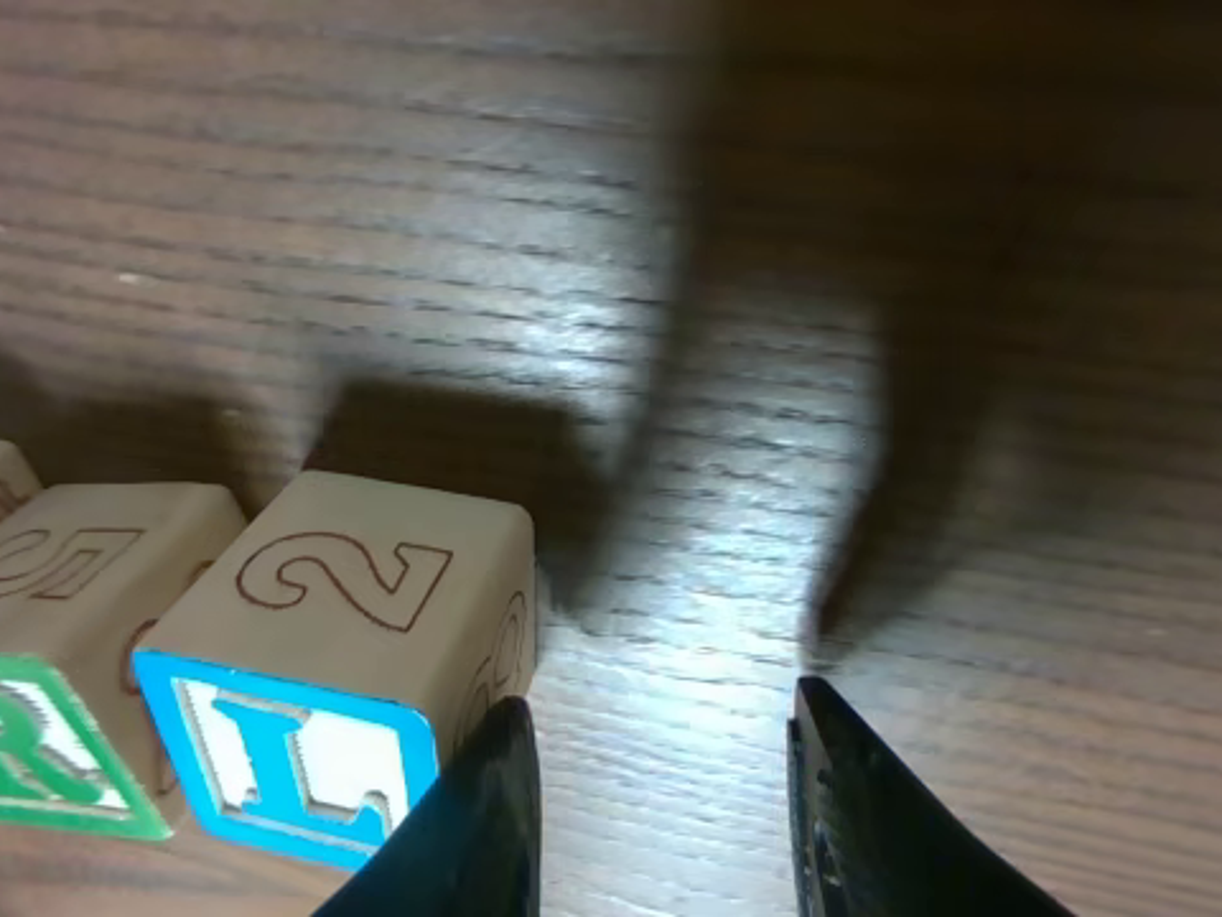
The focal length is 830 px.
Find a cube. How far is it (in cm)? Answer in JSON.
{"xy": [329, 661], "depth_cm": 7.8}
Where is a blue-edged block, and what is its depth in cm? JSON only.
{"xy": [306, 765], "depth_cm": 8.2}
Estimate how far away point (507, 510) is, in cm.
9.6
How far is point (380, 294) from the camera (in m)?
0.085
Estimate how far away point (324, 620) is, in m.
0.082
